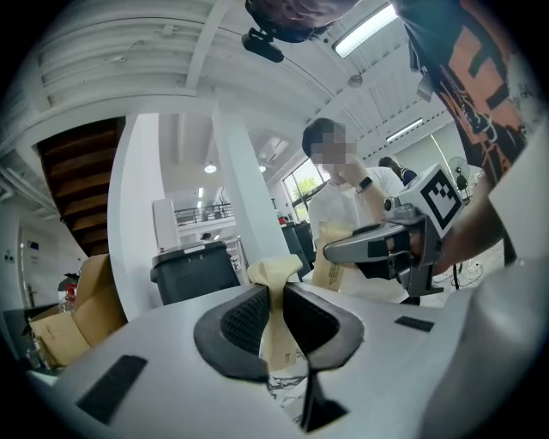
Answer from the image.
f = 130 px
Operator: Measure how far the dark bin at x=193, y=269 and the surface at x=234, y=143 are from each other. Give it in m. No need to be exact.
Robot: 0.94 meters.
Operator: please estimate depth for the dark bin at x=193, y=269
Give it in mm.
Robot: 715 millimeters.
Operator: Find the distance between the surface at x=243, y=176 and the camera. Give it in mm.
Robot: 832 millimeters.
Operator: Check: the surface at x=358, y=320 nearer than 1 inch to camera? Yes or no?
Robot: No.
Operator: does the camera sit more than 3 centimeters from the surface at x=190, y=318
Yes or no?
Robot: Yes.
